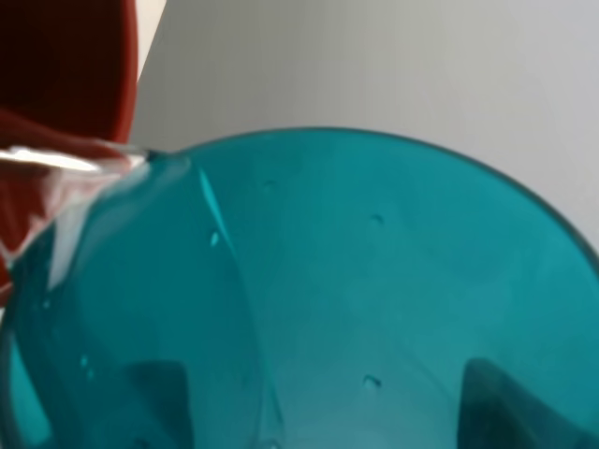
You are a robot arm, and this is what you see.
viewer distance to the point at 245,123 (millimetres) = 381
